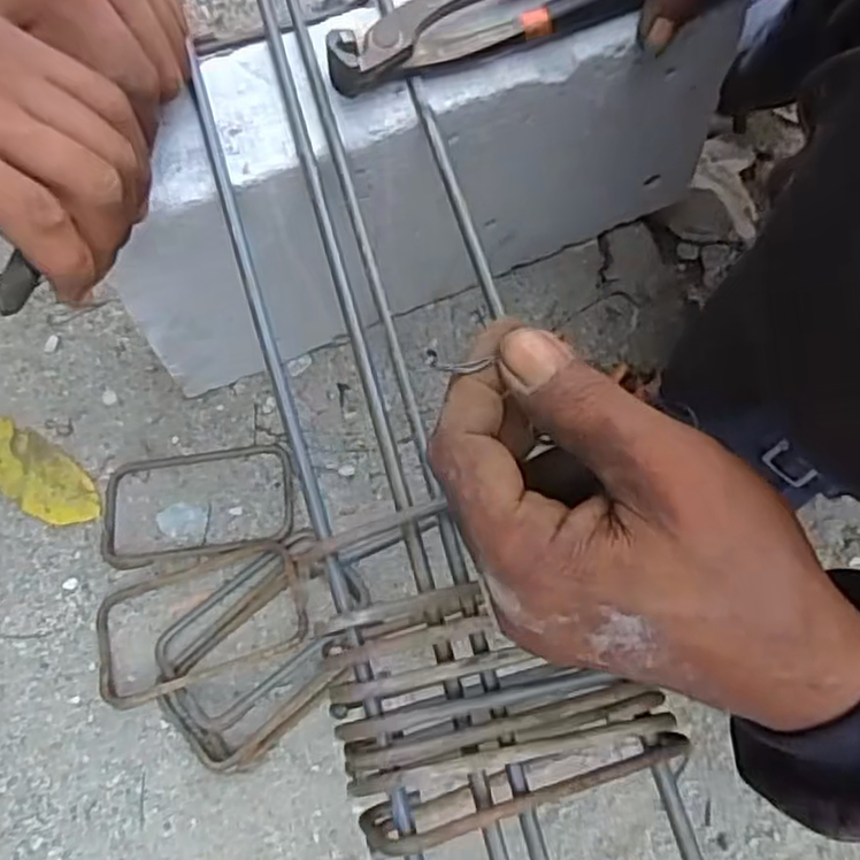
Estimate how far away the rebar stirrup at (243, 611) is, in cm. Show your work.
Edges: (98, 656), (305, 578)
Real size ~ 12.8 cm
Size in the image = sqrt((305 - 98)**2 + (656 - 578)**2) = 221 px
Focal length ~ 800 px
Depth = focal length * real size / size in the image = 800 * 12.8 / 221 = 46.3 cm
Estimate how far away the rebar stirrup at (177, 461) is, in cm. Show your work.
Edges: (102, 521), (296, 488)
Real size ~ 12.4 cm
Size in the image = sqrt((296 - 102)**2 + (521 - 488)**2) = 197 px
Depth = focal length * real size / size in the image = 800 * 12.4 / 197 = 50.4 cm
